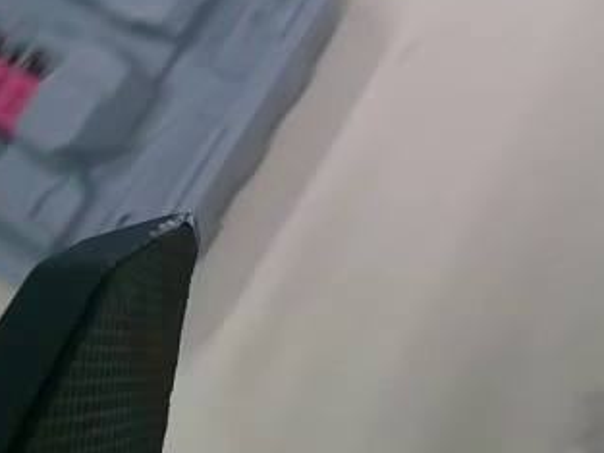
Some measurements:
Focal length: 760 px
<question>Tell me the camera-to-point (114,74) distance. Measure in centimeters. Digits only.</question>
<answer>22.1</answer>
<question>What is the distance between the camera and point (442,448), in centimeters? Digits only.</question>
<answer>19.5</answer>
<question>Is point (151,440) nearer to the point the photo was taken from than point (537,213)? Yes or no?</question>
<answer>yes</answer>
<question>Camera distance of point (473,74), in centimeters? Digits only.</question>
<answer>21.6</answer>
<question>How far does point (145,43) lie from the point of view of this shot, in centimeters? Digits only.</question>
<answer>22.9</answer>
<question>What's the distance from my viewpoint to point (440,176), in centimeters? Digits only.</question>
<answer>21.1</answer>
